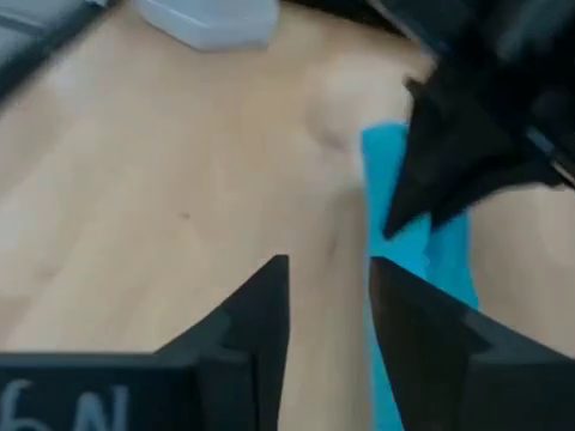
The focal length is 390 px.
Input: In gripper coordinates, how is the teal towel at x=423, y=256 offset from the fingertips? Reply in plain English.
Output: The fingertips will meet the teal towel at x=423, y=256 after a gripper-frame move of 66 mm to the right, 42 mm down and 100 mm forward.
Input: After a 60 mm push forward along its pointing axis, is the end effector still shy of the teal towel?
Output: yes
